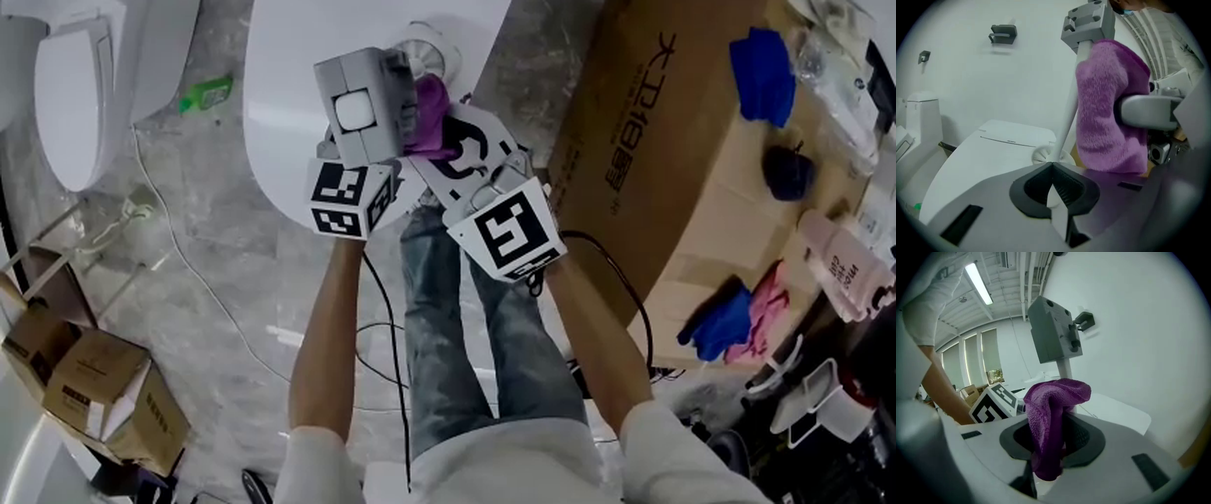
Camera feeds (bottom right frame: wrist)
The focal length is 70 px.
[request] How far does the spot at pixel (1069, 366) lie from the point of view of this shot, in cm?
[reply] 10.6
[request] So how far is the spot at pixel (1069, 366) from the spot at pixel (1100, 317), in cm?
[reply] 57.7
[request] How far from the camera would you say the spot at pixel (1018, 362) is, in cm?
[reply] 238.9
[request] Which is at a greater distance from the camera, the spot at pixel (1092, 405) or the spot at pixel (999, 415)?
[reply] spot at pixel (1092, 405)
